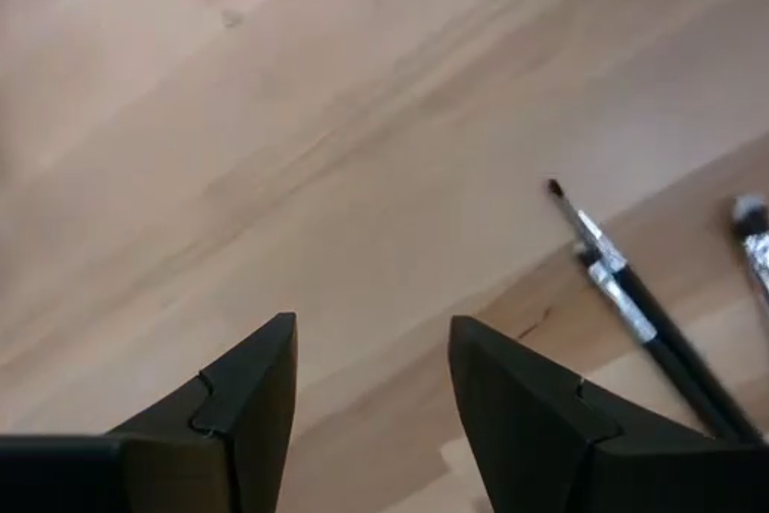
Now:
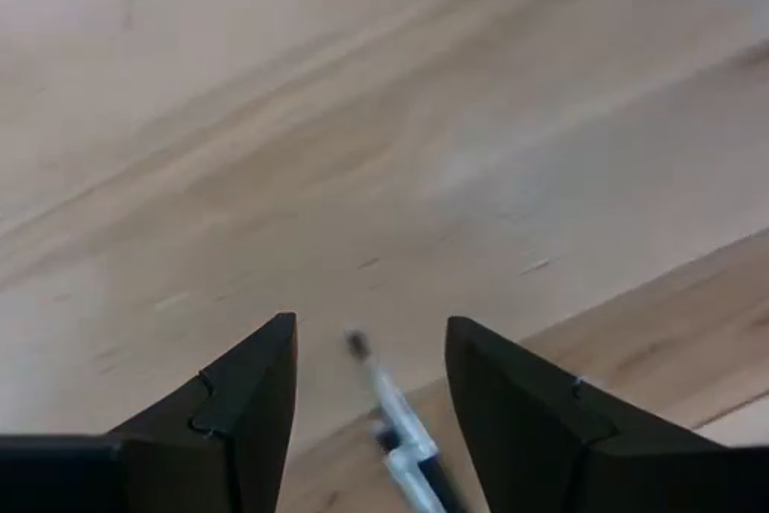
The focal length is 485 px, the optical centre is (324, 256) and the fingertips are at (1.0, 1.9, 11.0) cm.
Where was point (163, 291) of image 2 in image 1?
[418, 168]
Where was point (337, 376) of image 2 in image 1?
[540, 213]
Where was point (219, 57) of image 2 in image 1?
[437, 12]
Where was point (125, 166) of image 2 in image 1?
[385, 91]
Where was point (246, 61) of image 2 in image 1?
[455, 11]
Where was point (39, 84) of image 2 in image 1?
[325, 51]
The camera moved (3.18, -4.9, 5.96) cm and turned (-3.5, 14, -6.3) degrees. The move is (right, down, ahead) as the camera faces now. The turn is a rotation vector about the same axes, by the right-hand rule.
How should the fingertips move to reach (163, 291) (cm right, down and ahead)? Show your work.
In image 1: (418, 168)
Lens distortion: small
Without the rotation = (418, 168) rotated by (3.5, -14, 6.3) degrees = (310, 143)
Disparity in y = 143 - 291 = -148 px
Pixels from centre = 143 - 256 = -113 px
Depth = (focal length × move down - pixels from centre × move ahead) / disparity = (485 × (-4.9) - (-113) × 5.96) / (-148) = (-2376.5 - (-673.48)) / (-148) = -1703.02 / (-148) = 11.5 cm
Right of the camera = (x - centre x) × depth / focal length = (163 - 324) × 11.5 / 485 = -3.8 cm
Down from the camera = (y - centre y) × depth / focal length = (291 - 256) × 11.5 / 485 = 0.8 cm
Offset = (right, down, depth) - fingertips = (-3.8, 0.8, 11.5) - (1.0, 1.9, 11.0) = (-4.8, -1.1, 0.5) cm
Between the fingers? maybe
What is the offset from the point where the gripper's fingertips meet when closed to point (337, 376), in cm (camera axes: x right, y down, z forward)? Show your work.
In image 1: (540, 213)
Lens distortion: small
Without the rotation = (540, 213) rotated by (3.5, -14, 6.3) degrees = (415, 203)
Disparity in y = 203 - 376 = -173 px
Pixels from centre = 203 - 256 = -53 px
Depth = (focal length × move down - pixels from centre × move ahead) / disparity = (485 × (-4.9) - (-53) × 5.96) / (-173) = (-2376.5 - (-315.88)) / (-173) = -2060.62 / (-173) = 11.9 cm
Right of the camera = (x - centre x) × depth / focal length = (337 - 324) × 11.9 / 485 = 0.3 cm
Down from the camera = (y - centre y) × depth / focal length = (376 - 256) × 11.9 / 485 = 2.9 cm
Offset = (right, down, depth) - fingertips = (0.3, 2.9, 11.9) - (1.0, 1.9, 11.0) = (-0.7, 1.0, 0.9) cm
Between the fingers? maybe
